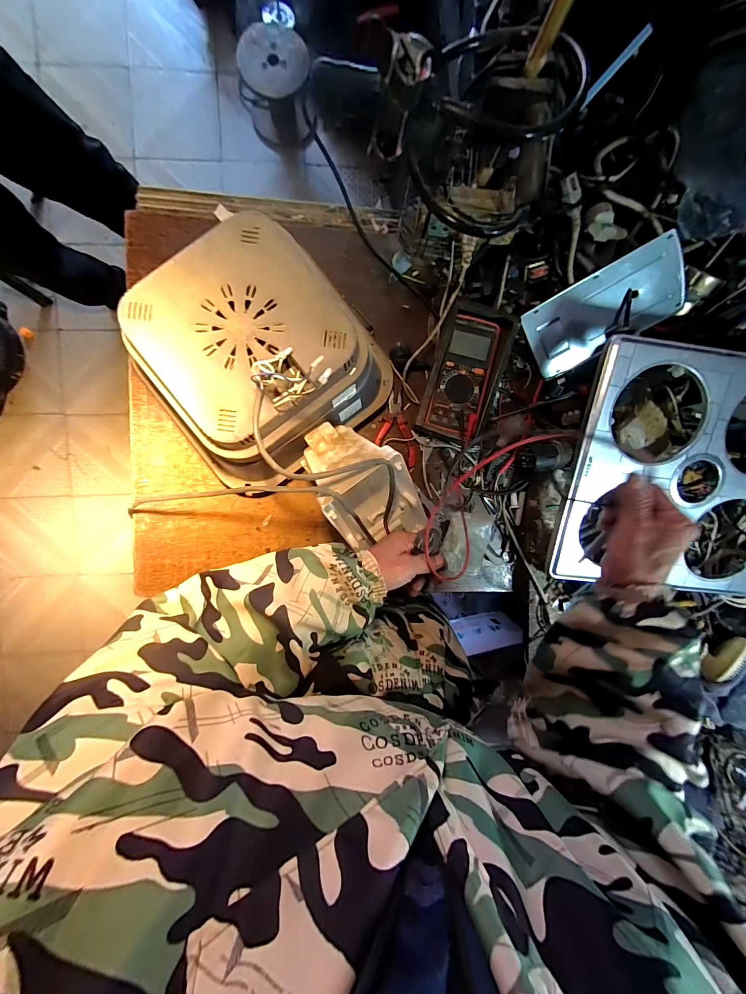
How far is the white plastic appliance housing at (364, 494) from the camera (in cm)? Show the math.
Endpoints: (324, 422), (369, 547)
Physical span ≈ 18.1 cm
Span in the image = √((369 − 324)² + (547 − 422)²) = 133 px
Focal length ≈ 350 px
Distance = focal length × physical span ÷ span in the image = 350 × 18.1 ÷ 133 = 47.6 cm
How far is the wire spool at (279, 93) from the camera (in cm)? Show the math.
Endpoints: (271, 23), (278, 150)
Physical span ≈ 41.7 cm
Span in the image = √((278 − 271)² + (150 − 23)²) = 127 px
Distance = focal length × physical span ÷ span in the image = 350 × 41.7 ÷ 127 = 114.9 cm
